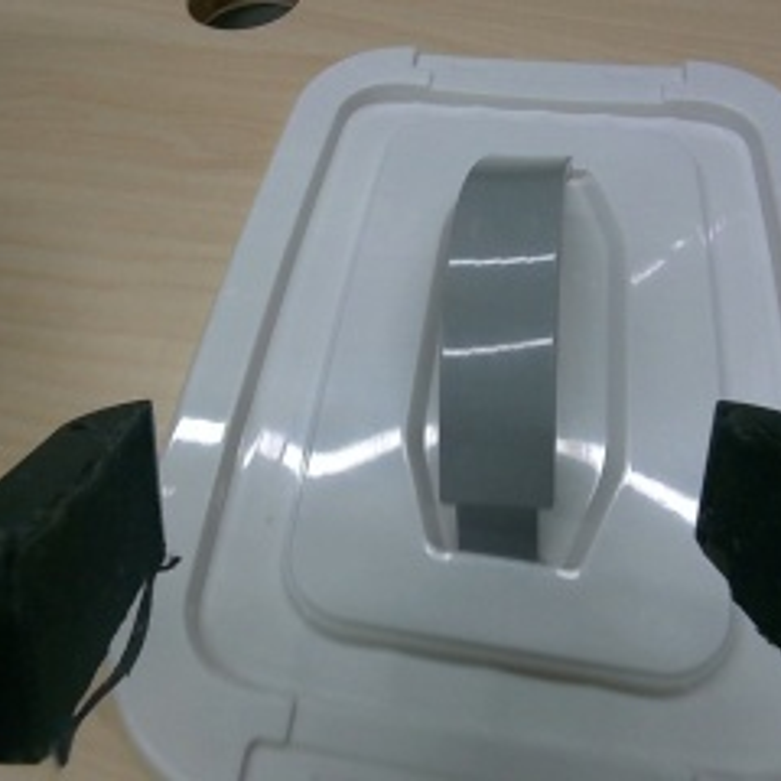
The estimated width of the grey handle is 23 millimetres.
At full length, the grey handle measures close to 90 millimetres.
